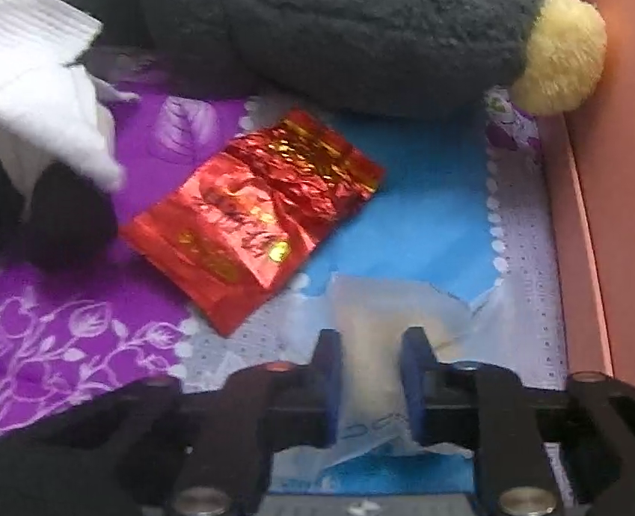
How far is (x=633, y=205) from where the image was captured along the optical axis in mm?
152

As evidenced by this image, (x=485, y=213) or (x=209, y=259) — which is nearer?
(x=209, y=259)

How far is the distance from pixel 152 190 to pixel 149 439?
0.538 feet

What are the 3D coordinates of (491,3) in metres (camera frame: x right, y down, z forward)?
(0.062, -0.092, 0.178)

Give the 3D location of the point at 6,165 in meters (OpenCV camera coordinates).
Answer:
(-0.104, -0.028, 0.162)

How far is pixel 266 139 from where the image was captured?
22.7 cm

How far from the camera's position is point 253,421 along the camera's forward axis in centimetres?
7.9

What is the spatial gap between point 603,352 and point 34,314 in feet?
0.62

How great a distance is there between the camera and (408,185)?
23.8cm

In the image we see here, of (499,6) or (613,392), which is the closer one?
(613,392)

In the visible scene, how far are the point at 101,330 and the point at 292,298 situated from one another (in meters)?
0.07

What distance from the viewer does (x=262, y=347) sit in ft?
0.61

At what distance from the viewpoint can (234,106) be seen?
25.5 centimetres

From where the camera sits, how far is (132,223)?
19.6 cm

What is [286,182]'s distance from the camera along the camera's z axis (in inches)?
8.52

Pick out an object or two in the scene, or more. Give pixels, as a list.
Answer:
- clear packet (373, 345)

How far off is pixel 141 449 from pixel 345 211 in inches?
6.28

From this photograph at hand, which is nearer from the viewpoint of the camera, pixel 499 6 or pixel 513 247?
pixel 499 6
